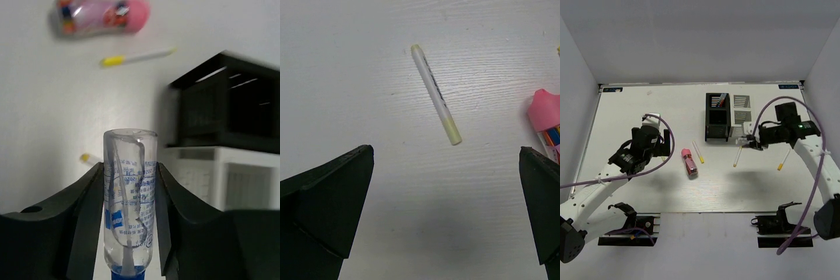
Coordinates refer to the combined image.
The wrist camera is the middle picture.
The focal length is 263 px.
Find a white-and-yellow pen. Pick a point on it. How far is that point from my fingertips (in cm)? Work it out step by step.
Where the fingertips would meet: pixel (444, 151), depth ≈ 14.9 cm
White-and-yellow pen: pixel (435, 93), depth ≈ 30.0 cm
Ahead = object depth - fingertip depth = 30.0 - 14.9 = 15.1 cm
Right of the fingertips ≈ -1.6 cm
Down from the fingertips ≈ -5.1 cm
Distance = sqrt(ahead^2 + right^2 + down^2) = sqrt(15.1^2 + (-1.6)^2 + (-5.1)^2) = 16.0 cm
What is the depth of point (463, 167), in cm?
30.0
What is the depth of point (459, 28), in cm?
30.9
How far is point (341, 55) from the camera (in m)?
0.308
